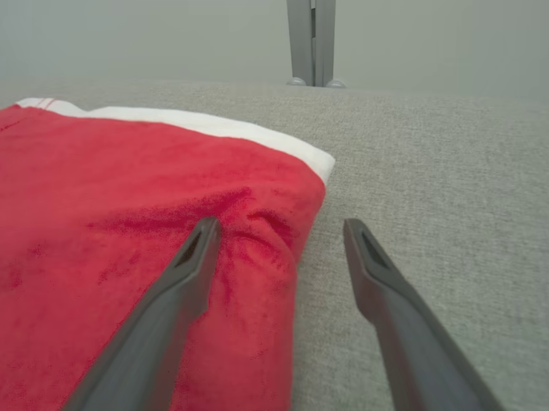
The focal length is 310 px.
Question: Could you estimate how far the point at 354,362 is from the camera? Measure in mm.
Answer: 109 millimeters, roughly.

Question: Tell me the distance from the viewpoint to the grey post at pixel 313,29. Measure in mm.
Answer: It's roughly 505 millimeters from the lens.

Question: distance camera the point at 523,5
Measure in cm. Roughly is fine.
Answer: 40 centimeters or so.

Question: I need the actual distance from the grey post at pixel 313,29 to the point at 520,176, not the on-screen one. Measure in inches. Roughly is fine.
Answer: 17 inches or so.

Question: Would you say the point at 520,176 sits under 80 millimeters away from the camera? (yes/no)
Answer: no

